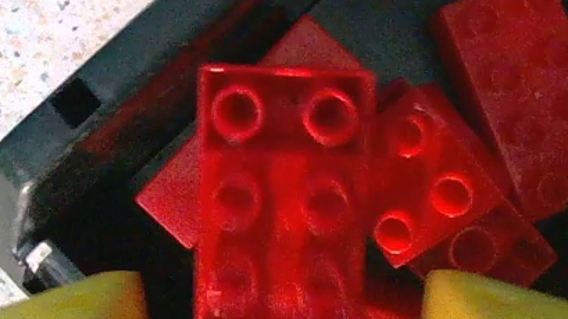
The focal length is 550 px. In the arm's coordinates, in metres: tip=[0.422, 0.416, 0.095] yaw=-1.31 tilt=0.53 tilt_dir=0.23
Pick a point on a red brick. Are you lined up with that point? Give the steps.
Red brick: at (281, 218)
Where the gripper would land: (282, 285)
Offset right in the image ≈ -0.001 m
Offset up in the image ≈ 0.013 m
Image right, in the arm's axes = (cos(yaw), sin(yaw)) = (cos(-1.31), sin(-1.31)) = (0.258, -0.966)
Image up, in the arm's axes = (-sin(yaw), cos(yaw)) = (0.966, 0.258)
Move = offset right × image right + offset up × image up = -0.001 × (0.258, -0.966) + 0.013 × (0.966, 0.258) = (0.012, 0.004) m
Target = tip + move = (0.422, 0.416) + (0.012, 0.004) = (0.434, 0.420) m
Distance to move = √(0.012² + 0.004²) = 0.013 m
Lined up (within 0.02 m)? 0.013 < 0.02, so yes
